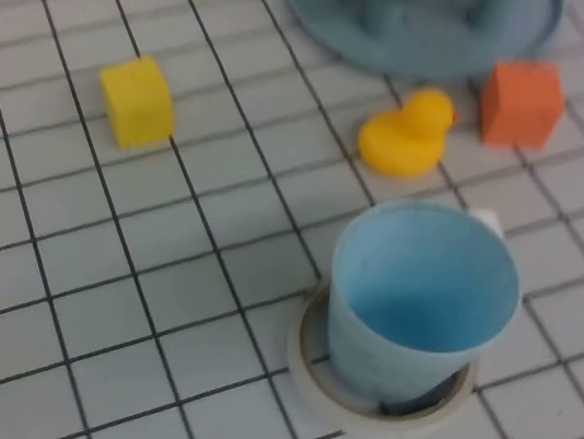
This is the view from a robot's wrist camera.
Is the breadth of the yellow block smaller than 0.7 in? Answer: Nope.
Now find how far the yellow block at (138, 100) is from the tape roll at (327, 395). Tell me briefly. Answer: Approximately 8.1 in.
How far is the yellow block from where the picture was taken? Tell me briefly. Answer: About 18.1 in from the camera.
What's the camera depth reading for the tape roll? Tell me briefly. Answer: Roughly 15.3 in.
